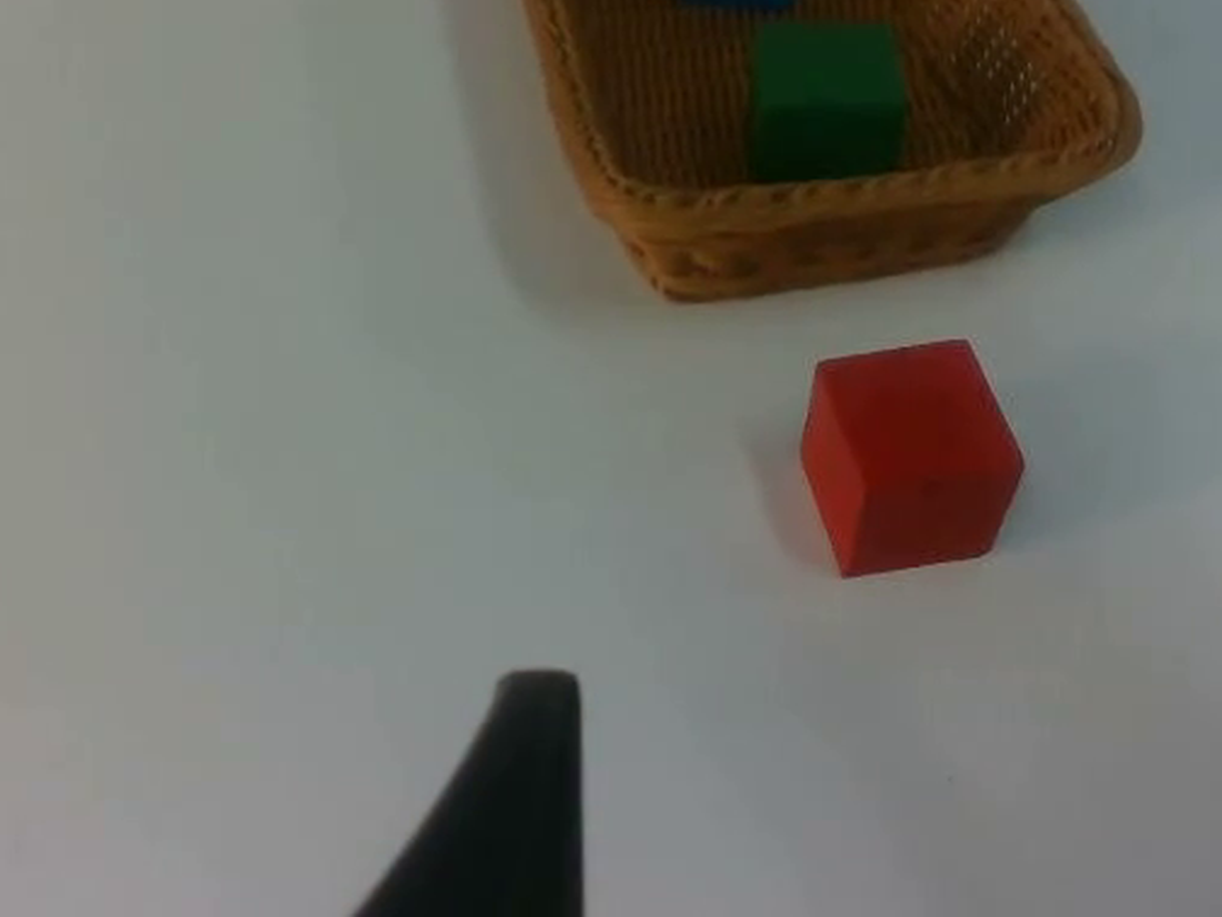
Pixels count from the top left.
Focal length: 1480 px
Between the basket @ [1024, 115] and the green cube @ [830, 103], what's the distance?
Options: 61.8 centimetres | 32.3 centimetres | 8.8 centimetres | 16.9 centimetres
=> 8.8 centimetres
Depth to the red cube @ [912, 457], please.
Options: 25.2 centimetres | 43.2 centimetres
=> 43.2 centimetres
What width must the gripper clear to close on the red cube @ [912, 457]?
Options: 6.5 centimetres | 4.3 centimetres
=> 6.5 centimetres
